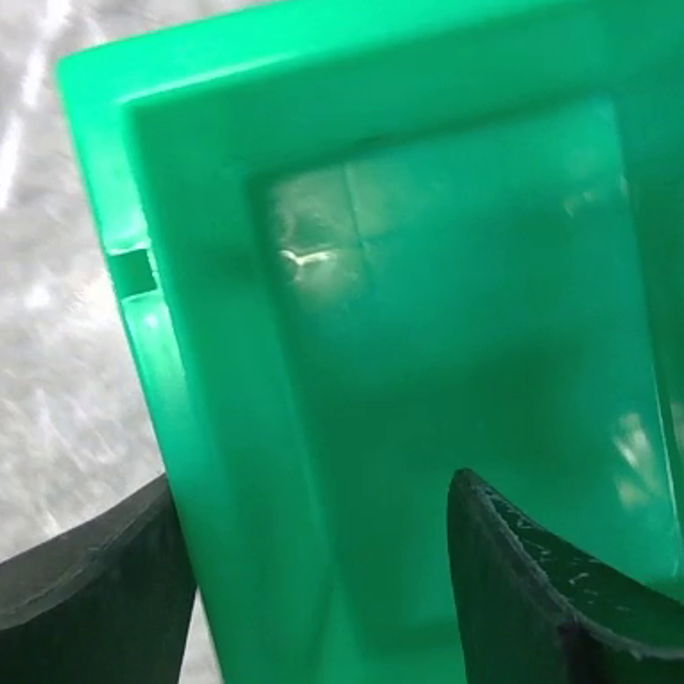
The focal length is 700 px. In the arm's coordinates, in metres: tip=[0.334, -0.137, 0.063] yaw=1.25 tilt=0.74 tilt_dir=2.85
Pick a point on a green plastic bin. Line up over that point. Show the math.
Green plastic bin: pixel (523, 222)
Where the gripper would land: (340, 440)
Error right in the image: about 0.046 m
Error up in the image: about 0.058 m
Image right, in the arm's axes = (cos(yaw), sin(yaw)) = (cos(1.25), sin(1.25)) = (0.315, 0.949)
Image up, in the arm's axes = (-sin(yaw), cos(yaw)) = (-0.949, 0.315)
Move = error right * image right + error up * image up = 0.046 * (0.315, 0.949) + 0.058 * (-0.949, 0.315) = (-0.041, 0.062) m
New position = tip + move = (0.334, -0.137) + (-0.041, 0.062) = (0.293, -0.075) m
Distance to move = sqrt((-0.041)^2 + 0.062^2) = 0.074 m
Lined up before moving (within 0.02 m)? 0.074 >= 0.02, so no
